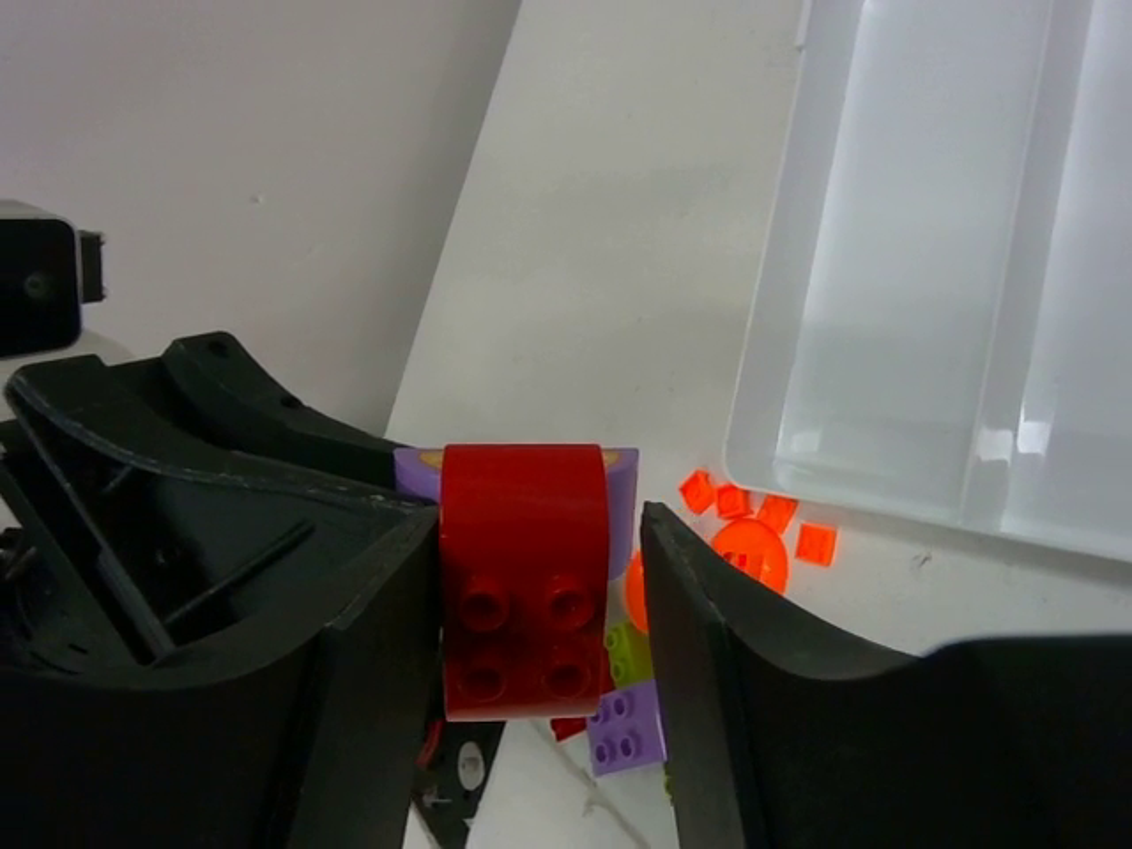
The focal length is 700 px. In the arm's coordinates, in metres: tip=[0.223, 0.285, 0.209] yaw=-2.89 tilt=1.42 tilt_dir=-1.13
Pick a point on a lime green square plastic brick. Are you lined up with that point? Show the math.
Lime green square plastic brick: pixel (630, 655)
Spot straight below the gripper: (609, 535)
Offset right in the picture ≈ -0.151 m, ignoring height (the point only appears right of the landing spot because of the viewpoint)
Offset up in the picture ≈ 0.003 m
Picture right, in the arm's axes = (cos(yaw), sin(yaw)) = (cos(-2.89), sin(-2.89)) = (-0.969, -0.249)
Picture up, in the arm's axes = (-sin(yaw), cos(yaw)) = (0.249, -0.969)
Move = offset right · picture right + offset up · picture up = -0.151 · (-0.969, -0.249) + 0.003 · (0.249, -0.969) = (0.147, 0.035) m
Goal = tip + move = (0.223, 0.285) + (0.147, 0.035) = (0.370, 0.320) m
Length of the move = √(0.147² + 0.035²) = 0.151 m
Lined up (within 0.02 m)? 0.151 ≥ 0.02, so no
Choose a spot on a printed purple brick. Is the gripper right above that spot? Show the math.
Printed purple brick: pixel (627, 738)
Spot straight below the gripper: (609, 535)
Offset right in the picture ≈ -0.118 m, ignoring height (the point only appears right of the landing spot because of the viewpoint)
Offset up in the picture ≈ -0.037 m
Picture right, in the arm's axes = (cos(yaw), sin(yaw)) = (cos(-2.89), sin(-2.89)) = (-0.969, -0.249)
Picture up, in the arm's axes = (-sin(yaw), cos(yaw)) = (0.249, -0.969)
Move = offset right · picture right + offset up · picture up = -0.118 · (-0.969, -0.249) + (-0.037) · (0.249, -0.969) = (0.105, 0.065) m
Goal = tip + move = (0.223, 0.285) + (0.105, 0.065) = (0.328, 0.350) m
Length of the move = √(0.105² + 0.065²) = 0.123 m
Lined up (within 0.02 m)? 0.123 ≥ 0.02, so no
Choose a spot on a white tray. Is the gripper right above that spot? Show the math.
White tray: pixel (938, 372)
Spot straight below the gripper: (609, 535)
Offset right in the picture ≈ 0.020 m
Offset up in the picture ≈ 0.092 m
Picture right, in the arm's axes = (cos(yaw), sin(yaw)) = (cos(-2.89), sin(-2.89)) = (-0.969, -0.249)
Picture up, in the arm's axes = (-sin(yaw), cos(yaw)) = (0.249, -0.969)
Move = offset right · picture right + offset up · picture up = 0.020 · (-0.969, -0.249) + 0.092 · (0.249, -0.969) = (0.004, -0.094) m
Goal = tip + move = (0.223, 0.285) + (0.004, -0.094) = (0.227, 0.191) m
Length of the move = √(0.004² + (-0.094)²) = 0.094 m
Lined up (within 0.02 m)? 0.094 ≥ 0.02, so no
